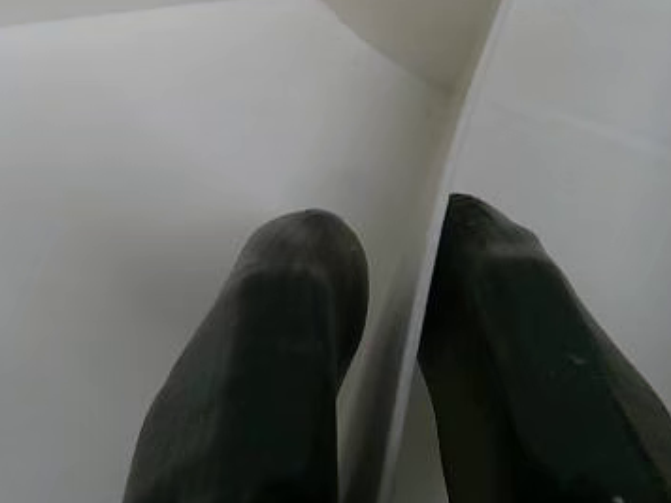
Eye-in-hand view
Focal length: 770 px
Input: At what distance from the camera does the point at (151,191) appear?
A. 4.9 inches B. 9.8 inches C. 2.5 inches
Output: A. 4.9 inches
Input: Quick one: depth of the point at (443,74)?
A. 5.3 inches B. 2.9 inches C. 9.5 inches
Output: A. 5.3 inches
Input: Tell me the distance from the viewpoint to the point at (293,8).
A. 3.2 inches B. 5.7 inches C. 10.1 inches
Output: B. 5.7 inches
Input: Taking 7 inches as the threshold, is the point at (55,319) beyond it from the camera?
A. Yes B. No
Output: B. No
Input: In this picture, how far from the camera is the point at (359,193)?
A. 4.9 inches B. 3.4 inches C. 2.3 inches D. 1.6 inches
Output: A. 4.9 inches
